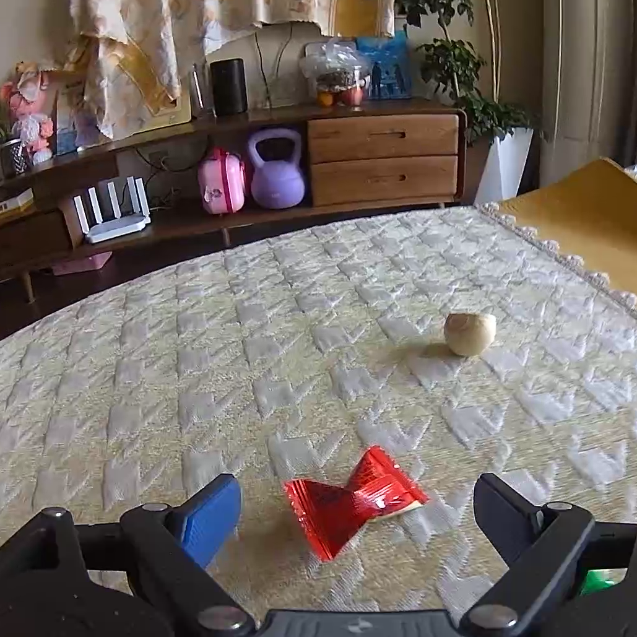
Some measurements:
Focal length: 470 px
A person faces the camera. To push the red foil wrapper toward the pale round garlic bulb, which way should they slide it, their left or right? Left.
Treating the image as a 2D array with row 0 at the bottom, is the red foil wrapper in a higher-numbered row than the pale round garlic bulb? No.
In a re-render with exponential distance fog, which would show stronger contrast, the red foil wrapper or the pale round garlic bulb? The red foil wrapper.
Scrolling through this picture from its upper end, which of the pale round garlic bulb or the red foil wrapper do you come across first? The pale round garlic bulb.
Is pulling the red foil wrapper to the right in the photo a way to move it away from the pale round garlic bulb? No.
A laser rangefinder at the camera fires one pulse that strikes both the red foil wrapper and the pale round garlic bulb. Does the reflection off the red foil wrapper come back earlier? Yes.
